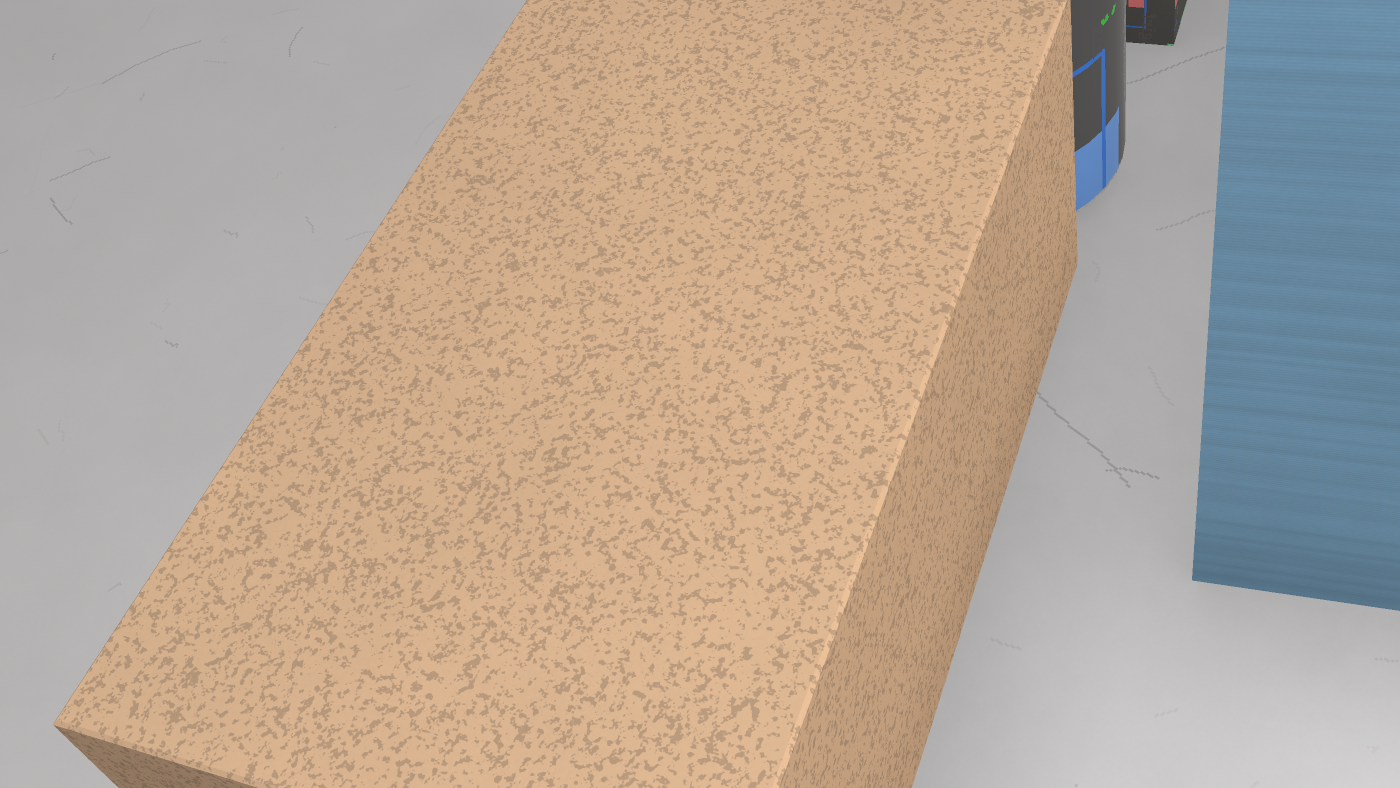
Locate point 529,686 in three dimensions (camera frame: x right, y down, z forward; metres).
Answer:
(-0.029, 0.049, 0.272)

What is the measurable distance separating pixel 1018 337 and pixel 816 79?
7.4 cm

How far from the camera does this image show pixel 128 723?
284 millimetres

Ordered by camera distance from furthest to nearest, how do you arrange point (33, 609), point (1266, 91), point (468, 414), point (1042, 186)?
point (33, 609) → point (1042, 186) → point (468, 414) → point (1266, 91)

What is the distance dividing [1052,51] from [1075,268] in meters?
0.09

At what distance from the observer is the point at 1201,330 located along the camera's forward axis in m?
0.41

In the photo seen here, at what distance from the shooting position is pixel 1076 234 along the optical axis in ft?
1.37

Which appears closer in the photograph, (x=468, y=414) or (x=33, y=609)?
(x=468, y=414)

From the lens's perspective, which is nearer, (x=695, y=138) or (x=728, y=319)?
(x=728, y=319)

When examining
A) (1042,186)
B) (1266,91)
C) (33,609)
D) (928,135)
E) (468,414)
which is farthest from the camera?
(33,609)

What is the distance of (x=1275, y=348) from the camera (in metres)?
0.30

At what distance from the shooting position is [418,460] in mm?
309

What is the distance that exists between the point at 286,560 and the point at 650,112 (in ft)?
0.42

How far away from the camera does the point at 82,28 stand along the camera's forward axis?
59.5 centimetres

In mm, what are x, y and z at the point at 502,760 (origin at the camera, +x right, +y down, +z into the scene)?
(-32, 60, 264)

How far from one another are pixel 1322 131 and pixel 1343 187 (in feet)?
0.04

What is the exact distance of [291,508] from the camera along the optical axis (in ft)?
1.01

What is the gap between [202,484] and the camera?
1.440 feet

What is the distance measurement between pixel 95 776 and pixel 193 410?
0.11 m

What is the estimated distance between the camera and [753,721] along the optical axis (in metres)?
0.26

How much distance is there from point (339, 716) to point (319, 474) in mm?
55

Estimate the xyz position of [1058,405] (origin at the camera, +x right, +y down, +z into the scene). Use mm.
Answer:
(88, 3, 400)
